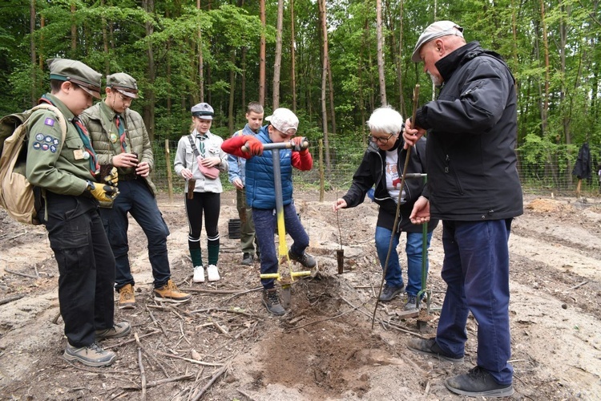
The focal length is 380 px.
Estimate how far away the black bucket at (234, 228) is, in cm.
720.3
